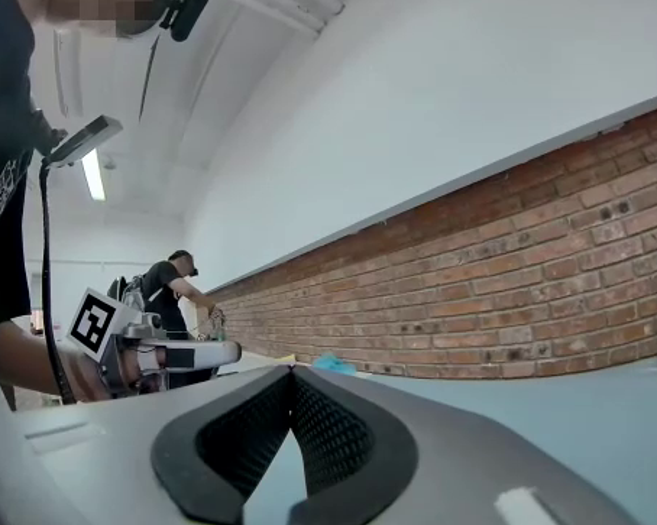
Query: What's the distance to the point at [423, 201] from the camera position?
A) 0.8 metres B) 0.4 metres
Result: A)
Query: Compute the depth of the point at [112, 258] in camera coordinates.
A) 2.6 metres B) 0.6 metres C) 1.2 metres D) 0.3 metres
Result: A)
Query: Could you estimate how much farther the point at [194, 168] is from the camera than the point at [232, 117]?
A) 0.6 metres B) 0.3 metres
Result: A)
Query: Which object, the point at [295, 141] or the point at [188, 145], has more distance to the camera?
A) the point at [188, 145] B) the point at [295, 141]
Result: A)
Query: What depth would a depth sensor at the camera report for the point at [314, 67]?
A) 1.1 metres B) 0.6 metres
Result: A)
